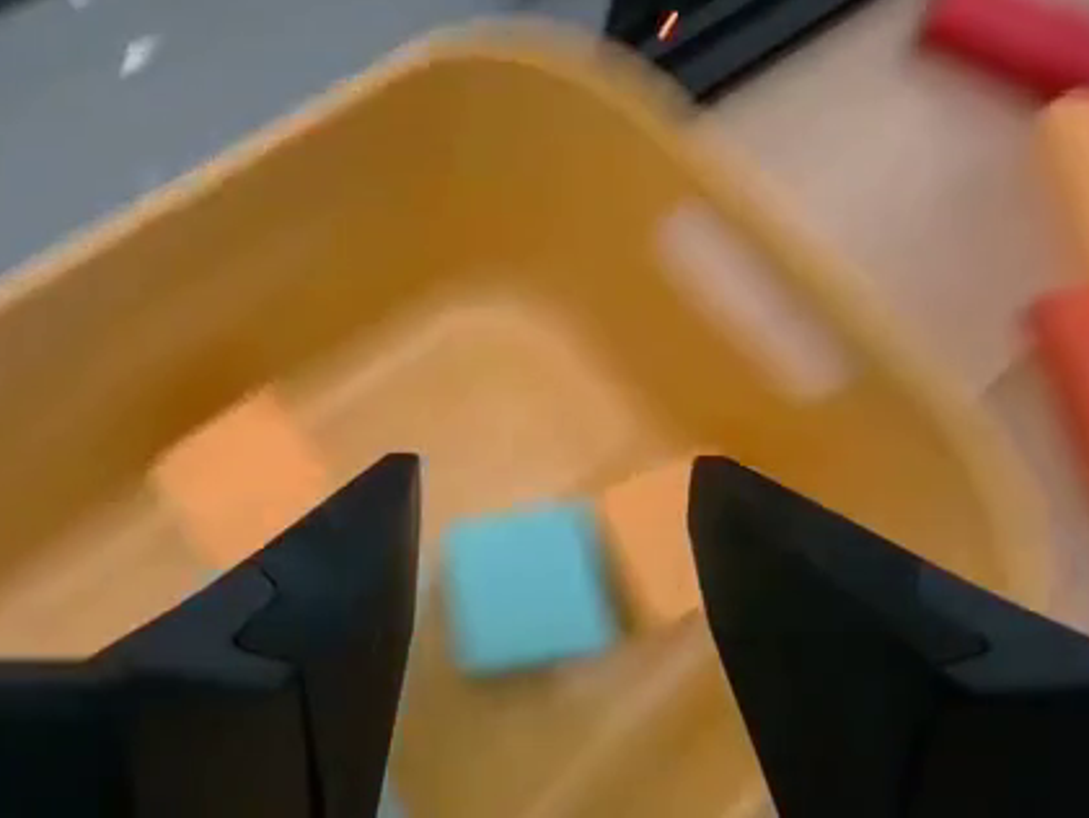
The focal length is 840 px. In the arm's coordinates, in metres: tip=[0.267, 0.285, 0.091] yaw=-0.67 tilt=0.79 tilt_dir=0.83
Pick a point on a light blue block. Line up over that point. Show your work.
Light blue block: at (528, 586)
Going straight down, the gripper lands at: (508, 593)
Offset right in the image ≈ 0.004 m
Offset up in the image ≈ 0.001 m
Image right, in the arm's axes = (cos(yaw), sin(yaw)) = (cos(-0.67), sin(-0.67)) = (0.784, -0.621)
Image up, in the arm's axes = (-sin(yaw), cos(yaw)) = (0.621, 0.784)
Move = offset right × image right + offset up × image up = 0.004 × (0.784, -0.621) + 0.001 × (0.621, 0.784) = (0.004, -0.002) m
Target = tip + move = (0.267, 0.285) + (0.004, -0.002) = (0.271, 0.283) m
Distance to move = √(0.004² + (-0.002)²) = 0.004 m
Lined up before the move (within 0.02 m)? 0.004 < 0.02, so yes
